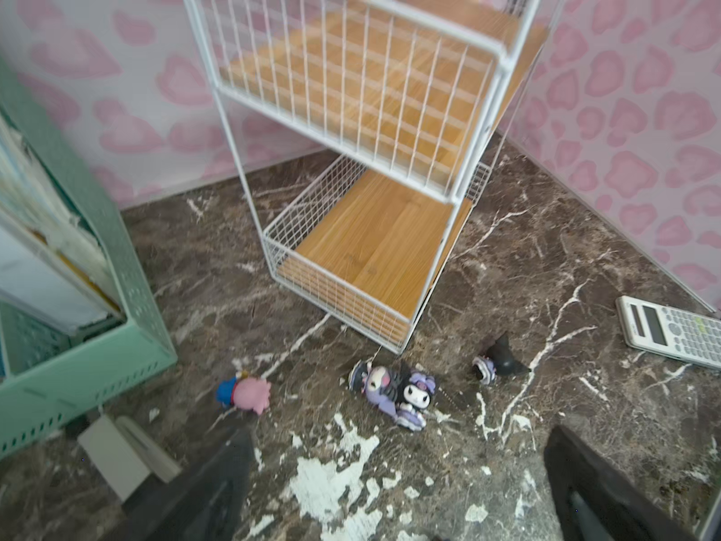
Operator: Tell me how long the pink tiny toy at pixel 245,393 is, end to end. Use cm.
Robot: It's 5.1 cm long.
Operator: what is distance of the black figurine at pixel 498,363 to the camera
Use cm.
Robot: 36.8 cm or so.
